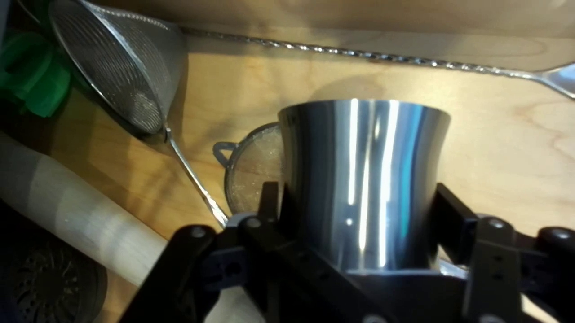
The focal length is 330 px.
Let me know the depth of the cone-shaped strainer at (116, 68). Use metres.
0.203 m
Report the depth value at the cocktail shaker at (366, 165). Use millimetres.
128 mm
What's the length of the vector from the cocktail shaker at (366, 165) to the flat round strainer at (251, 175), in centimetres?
10.9 cm
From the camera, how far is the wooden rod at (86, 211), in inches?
8.0 in
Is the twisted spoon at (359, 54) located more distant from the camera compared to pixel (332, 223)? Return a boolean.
True
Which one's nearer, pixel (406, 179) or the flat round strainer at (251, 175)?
Pixel (406, 179)
